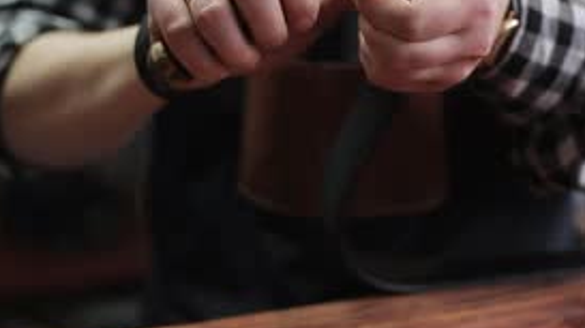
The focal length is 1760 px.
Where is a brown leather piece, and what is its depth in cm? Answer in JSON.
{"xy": [309, 138], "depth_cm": 117.5}
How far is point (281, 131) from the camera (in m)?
1.19
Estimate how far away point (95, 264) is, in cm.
234.1
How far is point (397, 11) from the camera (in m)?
0.96
